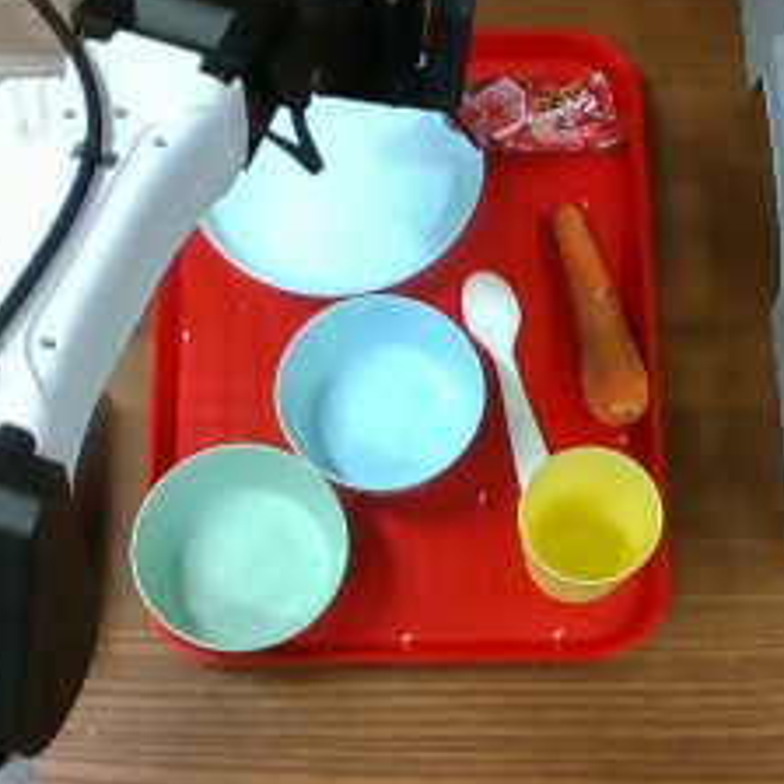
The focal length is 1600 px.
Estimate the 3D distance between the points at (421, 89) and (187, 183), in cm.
24.1
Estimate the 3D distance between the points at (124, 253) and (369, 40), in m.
0.27
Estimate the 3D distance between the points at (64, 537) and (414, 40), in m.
0.36
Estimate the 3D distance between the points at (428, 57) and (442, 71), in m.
0.01
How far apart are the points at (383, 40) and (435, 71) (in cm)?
3.3
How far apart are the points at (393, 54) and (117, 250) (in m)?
0.27
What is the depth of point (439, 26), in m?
0.77
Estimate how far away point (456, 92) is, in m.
0.78
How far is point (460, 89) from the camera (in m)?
0.78
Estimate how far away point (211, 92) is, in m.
0.57
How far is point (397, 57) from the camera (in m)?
0.76
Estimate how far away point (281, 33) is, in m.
0.60
